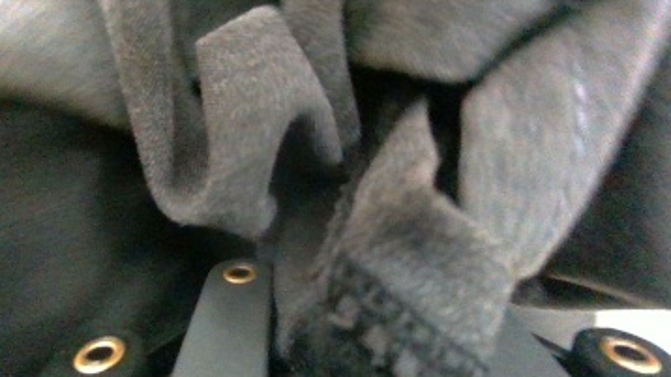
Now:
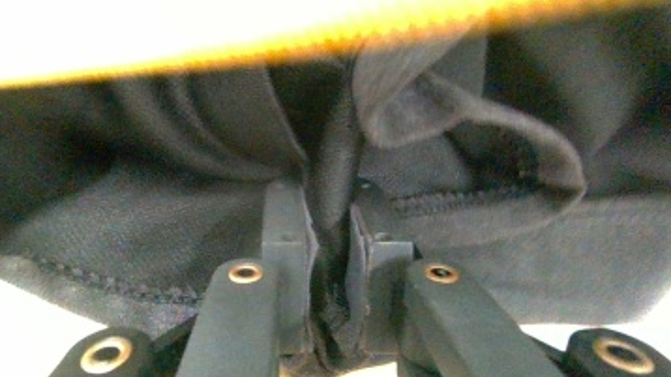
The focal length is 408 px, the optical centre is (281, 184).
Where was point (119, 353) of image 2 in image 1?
on the gripper
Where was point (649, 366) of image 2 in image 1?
on the gripper
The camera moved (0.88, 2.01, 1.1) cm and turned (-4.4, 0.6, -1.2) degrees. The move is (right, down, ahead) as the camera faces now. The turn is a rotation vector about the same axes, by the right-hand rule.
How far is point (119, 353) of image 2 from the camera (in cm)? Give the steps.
In image 1: it moves with the camera, so can't triangulate
Estimated depth: about 5.8 cm
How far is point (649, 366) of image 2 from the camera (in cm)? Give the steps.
In image 1: it moves with the camera, so can't triangulate
Estimated depth: about 5.2 cm
